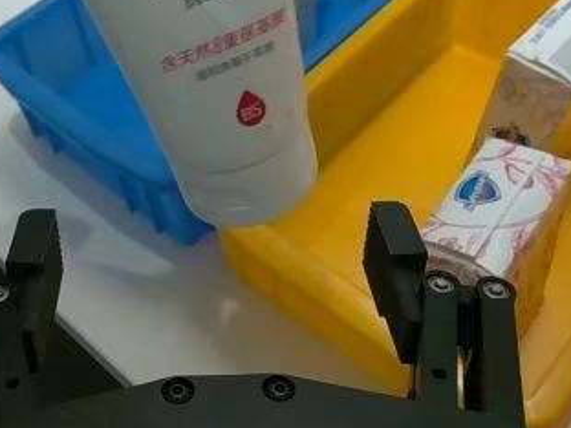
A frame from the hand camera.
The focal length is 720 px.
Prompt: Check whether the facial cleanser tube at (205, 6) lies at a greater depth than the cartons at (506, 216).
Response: no

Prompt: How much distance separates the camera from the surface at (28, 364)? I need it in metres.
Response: Around 0.137 metres.

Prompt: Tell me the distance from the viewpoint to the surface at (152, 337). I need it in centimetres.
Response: The surface at (152, 337) sits about 38.1 centimetres away.

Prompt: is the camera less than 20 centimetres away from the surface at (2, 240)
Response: no

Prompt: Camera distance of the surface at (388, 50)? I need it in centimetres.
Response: The depth is 41.0 centimetres.

